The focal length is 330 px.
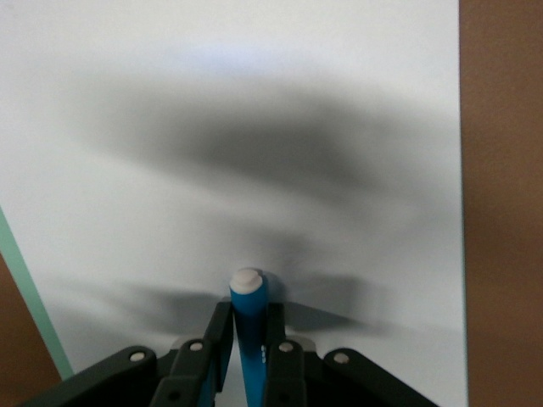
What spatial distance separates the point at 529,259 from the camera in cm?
14.8

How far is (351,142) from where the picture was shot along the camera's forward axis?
13.6 centimetres

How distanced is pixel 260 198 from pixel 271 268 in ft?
0.114

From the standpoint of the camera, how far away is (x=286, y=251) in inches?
6.02

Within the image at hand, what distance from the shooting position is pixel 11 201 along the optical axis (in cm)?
15.5

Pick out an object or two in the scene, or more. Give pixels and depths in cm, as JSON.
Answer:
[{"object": "blue marker", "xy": [248, 338], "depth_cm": 15.4}]

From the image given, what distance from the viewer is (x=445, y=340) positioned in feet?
0.531

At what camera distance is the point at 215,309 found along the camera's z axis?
0.492 feet

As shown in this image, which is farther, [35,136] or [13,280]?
[13,280]

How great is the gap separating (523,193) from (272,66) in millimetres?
119

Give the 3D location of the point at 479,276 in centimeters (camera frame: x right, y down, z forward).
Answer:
(9.6, 3.4, 15.2)

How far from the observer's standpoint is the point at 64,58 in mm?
133

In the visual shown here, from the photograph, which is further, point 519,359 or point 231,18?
point 519,359

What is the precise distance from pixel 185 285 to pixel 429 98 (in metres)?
0.137

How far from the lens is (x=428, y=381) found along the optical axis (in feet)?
0.558

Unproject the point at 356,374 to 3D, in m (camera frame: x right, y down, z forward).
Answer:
(0.026, 0.052, 0.101)
